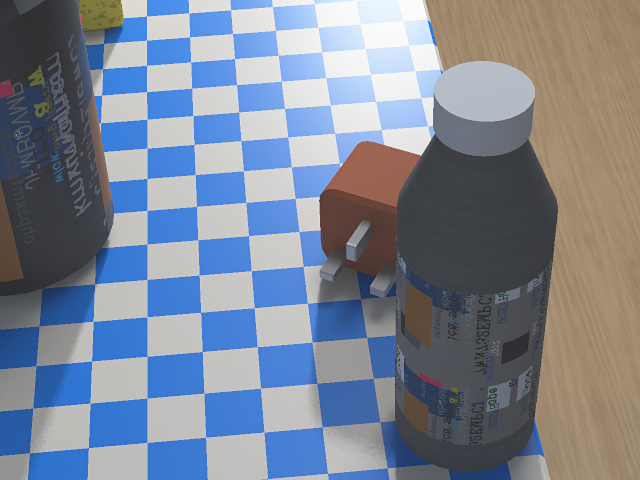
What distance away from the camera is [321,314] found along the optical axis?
1.852 ft

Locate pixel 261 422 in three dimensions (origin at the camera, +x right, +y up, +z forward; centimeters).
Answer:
(-2.2, -6.7, 52.5)

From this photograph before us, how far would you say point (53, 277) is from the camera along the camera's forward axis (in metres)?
0.571

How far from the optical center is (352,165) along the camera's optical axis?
568mm

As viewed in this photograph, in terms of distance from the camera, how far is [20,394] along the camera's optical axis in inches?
21.19

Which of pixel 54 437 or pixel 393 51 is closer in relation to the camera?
pixel 54 437

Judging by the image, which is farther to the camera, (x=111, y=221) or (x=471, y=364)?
(x=111, y=221)

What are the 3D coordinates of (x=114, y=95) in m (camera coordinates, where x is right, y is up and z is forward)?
(-0.098, 0.069, 0.675)

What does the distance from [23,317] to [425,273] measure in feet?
0.639

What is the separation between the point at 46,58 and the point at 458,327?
0.180m

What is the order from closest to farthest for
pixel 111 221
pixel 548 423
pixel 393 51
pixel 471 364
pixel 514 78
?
pixel 514 78 → pixel 471 364 → pixel 111 221 → pixel 393 51 → pixel 548 423

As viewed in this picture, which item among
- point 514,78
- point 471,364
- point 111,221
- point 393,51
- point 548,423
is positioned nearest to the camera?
point 514,78

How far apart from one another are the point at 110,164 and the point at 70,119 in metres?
0.101

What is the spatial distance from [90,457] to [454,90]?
0.647 ft

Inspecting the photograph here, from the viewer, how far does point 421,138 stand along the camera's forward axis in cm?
64.4

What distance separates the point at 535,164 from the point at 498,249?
0.029m

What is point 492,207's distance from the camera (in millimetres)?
429

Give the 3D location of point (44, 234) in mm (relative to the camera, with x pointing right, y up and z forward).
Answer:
(-108, 2, 556)

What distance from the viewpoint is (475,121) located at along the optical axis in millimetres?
412

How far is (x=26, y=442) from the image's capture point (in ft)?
1.709

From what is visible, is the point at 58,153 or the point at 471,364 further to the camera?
the point at 58,153

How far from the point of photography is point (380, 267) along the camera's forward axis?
22.50 inches

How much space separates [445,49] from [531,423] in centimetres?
173.9
